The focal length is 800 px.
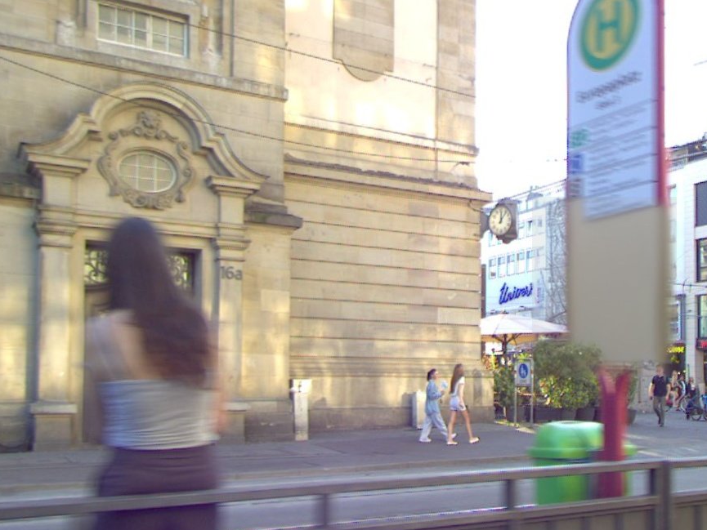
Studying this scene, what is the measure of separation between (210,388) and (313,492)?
792 centimetres

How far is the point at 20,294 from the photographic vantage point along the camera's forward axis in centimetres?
1586

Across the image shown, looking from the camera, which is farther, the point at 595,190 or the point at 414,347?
the point at 414,347

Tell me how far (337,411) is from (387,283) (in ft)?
11.6

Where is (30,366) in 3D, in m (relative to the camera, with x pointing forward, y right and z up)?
(15.76, -6.14, -1.90)

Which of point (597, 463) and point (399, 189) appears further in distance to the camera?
point (399, 189)

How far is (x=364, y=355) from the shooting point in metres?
20.7

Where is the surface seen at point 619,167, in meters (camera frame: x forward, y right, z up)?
(3.13, 1.04, 0.37)

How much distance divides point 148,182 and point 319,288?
206 inches

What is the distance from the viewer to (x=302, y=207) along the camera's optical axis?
20.5 metres

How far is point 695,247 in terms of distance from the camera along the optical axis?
6460 cm

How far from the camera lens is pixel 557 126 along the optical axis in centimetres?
346

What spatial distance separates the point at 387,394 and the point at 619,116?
58.6ft

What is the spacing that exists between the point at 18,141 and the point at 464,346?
1217 cm

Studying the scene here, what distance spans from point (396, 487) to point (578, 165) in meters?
7.61

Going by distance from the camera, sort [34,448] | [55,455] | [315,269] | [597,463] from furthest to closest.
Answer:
[315,269] > [34,448] > [55,455] > [597,463]

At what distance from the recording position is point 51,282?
51.3ft

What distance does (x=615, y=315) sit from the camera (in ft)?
9.99

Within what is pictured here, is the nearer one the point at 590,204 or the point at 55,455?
the point at 590,204

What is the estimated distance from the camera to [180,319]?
2255 millimetres

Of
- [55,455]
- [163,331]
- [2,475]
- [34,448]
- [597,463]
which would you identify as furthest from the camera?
[34,448]

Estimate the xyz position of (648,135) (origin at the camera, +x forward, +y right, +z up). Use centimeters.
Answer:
(304, 112, 47)

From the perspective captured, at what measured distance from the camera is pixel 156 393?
85.9 inches
